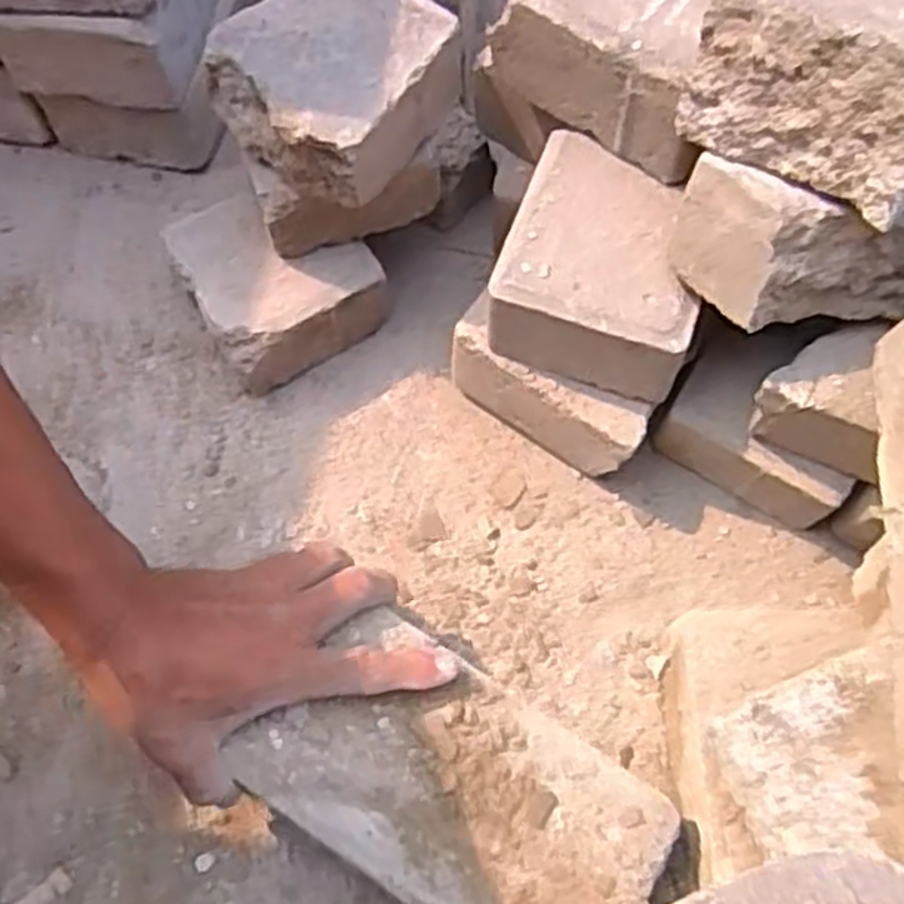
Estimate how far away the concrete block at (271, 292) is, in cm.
59.8
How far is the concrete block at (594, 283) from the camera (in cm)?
51.9
